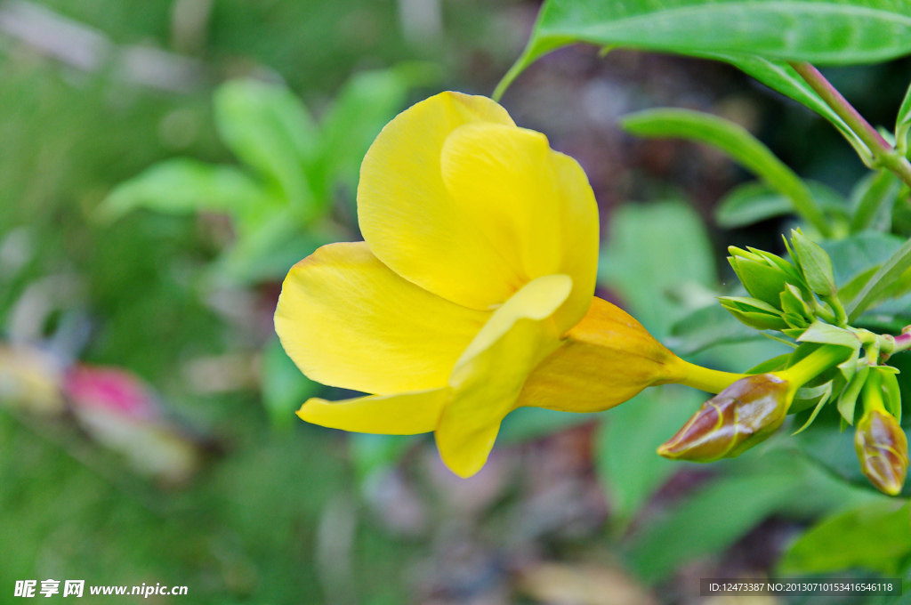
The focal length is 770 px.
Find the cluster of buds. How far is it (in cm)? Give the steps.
Pixel: (786, 288)
Edge pixels: (719, 299), (837, 293)
Size in the image = sqrt((837 - 719)^2 + (299 - 293)^2) = 118 px
True size ≈ 2.3 cm
Distance from the camera = focal length * true size / size in the image = 770 * 2.3 / 118 = 15.0 cm
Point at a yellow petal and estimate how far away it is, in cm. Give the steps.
Pixel: (430, 206)
Edge pixels: (407, 110), (461, 303)
Size in the image = sqrt((461 - 407)^2 + (303 - 110)^2) = 200 px
True size ≈ 3.8 cm
Distance from the camera = focal length * true size / size in the image = 770 * 3.8 / 200 = 14.6 cm
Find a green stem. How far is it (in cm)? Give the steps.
Pixel: (813, 365)
Edge pixels: (785, 379), (848, 347)
Size in the image = sqrt((848 - 785)^2 + (379 - 347)^2) = 71 px
True size ≈ 1.3 cm
Distance from the camera = focal length * true size / size in the image = 770 * 1.3 / 71 = 14.1 cm
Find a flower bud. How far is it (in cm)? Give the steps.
Pixel: (731, 420)
Edge pixels: (666, 457), (789, 386)
Size in the image = sqrt((789 - 666)^2 + (457 - 386)^2) = 142 px
True size ≈ 2.3 cm
Distance from the camera = focal length * true size / size in the image = 770 * 2.3 / 142 = 12.5 cm
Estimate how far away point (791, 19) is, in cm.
13.6
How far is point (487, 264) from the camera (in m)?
0.146
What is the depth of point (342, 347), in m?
0.144
